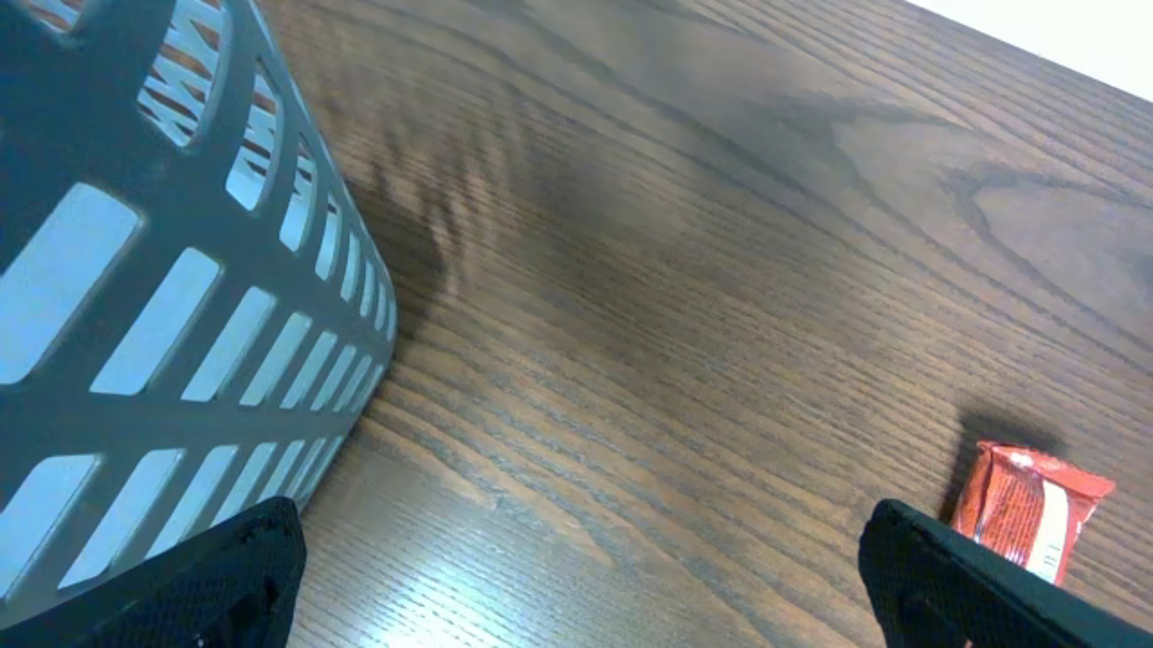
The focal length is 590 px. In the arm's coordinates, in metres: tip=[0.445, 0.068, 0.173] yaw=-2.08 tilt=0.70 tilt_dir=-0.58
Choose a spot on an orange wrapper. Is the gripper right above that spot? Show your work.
Orange wrapper: pixel (1031, 495)
Where the gripper would land: (554, 494)
Gap right in the image ~ 0.200 m
Gap up in the image ~ 0.002 m
Image right, in the arm's axes = (cos(yaw), sin(yaw)) = (cos(-2.08), sin(-2.08)) = (-0.487, -0.873)
Image up, in the arm's axes = (-sin(yaw), cos(yaw)) = (0.873, -0.487)
Move = gap right * image right + gap up * image up = 0.200 * (-0.487, -0.873) + 0.002 * (0.873, -0.487) = (-0.096, -0.176) m
New position = tip + move = (0.445, 0.068) + (-0.096, -0.176) = (0.349, -0.108) m
Distance to move = sqrt((-0.096)**2 + (-0.176)**2) = 0.200 m
Lined up (within 0.02 m)? 0.200 >= 0.02, so no
